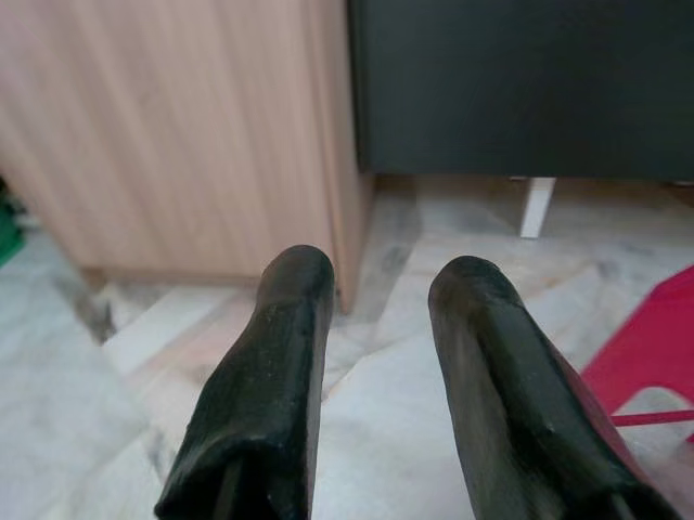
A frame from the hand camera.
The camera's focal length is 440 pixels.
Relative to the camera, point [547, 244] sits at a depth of 99 cm.
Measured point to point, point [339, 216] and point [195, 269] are 33 cm apart.
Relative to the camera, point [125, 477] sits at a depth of 67 cm.
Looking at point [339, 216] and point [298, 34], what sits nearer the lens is point [298, 34].
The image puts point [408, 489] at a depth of 63 cm.
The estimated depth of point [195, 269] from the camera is 86 cm.
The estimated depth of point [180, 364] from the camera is 82 cm.
